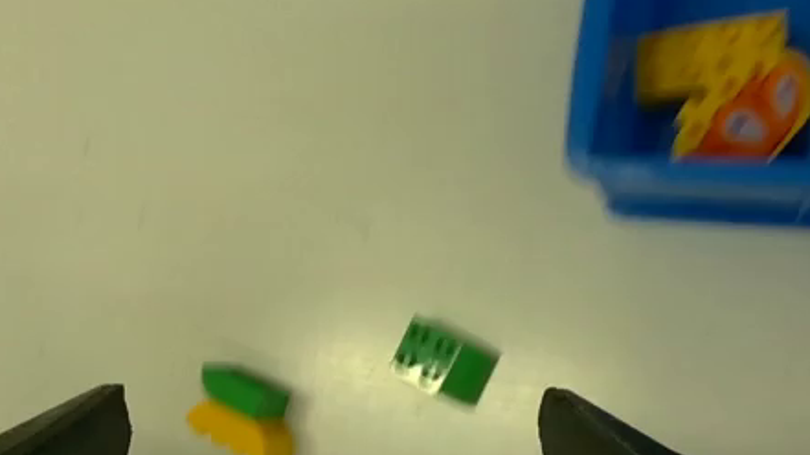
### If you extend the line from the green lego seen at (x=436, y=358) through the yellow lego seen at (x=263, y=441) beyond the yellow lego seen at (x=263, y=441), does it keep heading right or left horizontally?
left

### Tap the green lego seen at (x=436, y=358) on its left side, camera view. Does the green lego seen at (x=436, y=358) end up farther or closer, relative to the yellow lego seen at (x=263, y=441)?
farther

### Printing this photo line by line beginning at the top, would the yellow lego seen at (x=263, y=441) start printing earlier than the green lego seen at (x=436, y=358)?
no

